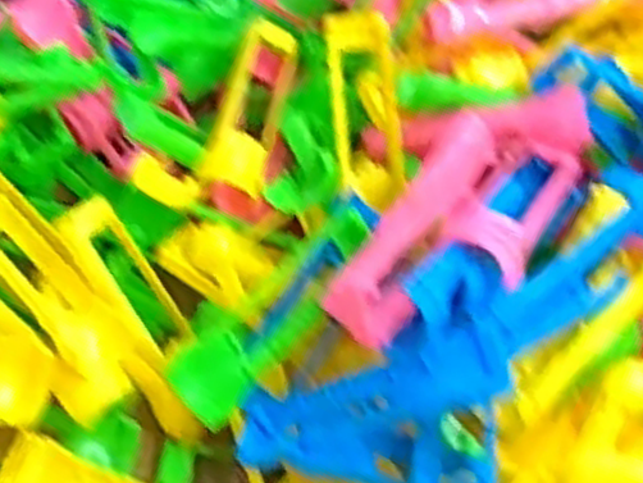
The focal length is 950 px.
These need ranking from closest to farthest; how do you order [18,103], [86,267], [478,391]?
[478,391] → [86,267] → [18,103]

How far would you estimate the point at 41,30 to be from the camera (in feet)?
2.388

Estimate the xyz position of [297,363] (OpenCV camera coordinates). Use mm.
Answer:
(-15, 76, 600)

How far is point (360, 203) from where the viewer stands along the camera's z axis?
627 millimetres

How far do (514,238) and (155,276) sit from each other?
231 mm

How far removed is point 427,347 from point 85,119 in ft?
1.137

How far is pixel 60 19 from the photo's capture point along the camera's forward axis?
28.69 inches

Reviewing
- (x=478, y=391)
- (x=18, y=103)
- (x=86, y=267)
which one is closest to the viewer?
(x=478, y=391)

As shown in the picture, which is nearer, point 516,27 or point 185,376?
point 185,376

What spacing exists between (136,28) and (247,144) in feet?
0.513

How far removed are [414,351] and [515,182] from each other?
148 millimetres

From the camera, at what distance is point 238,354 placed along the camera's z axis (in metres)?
0.579

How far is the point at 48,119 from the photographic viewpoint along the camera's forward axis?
70.1cm

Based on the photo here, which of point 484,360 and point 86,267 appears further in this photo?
point 86,267

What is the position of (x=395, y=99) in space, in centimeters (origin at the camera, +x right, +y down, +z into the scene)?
(5.2, -10.1, 67.0)

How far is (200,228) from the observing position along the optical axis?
65.7 cm

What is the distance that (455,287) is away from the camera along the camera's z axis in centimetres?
53.5

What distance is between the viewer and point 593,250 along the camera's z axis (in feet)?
2.001

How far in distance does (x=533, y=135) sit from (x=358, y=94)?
0.416 ft

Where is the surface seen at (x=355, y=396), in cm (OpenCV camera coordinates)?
(1.9, 8.6, 53.6)

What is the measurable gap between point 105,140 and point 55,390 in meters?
0.221

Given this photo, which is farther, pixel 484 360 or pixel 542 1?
pixel 542 1

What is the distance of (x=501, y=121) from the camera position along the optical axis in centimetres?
64.8
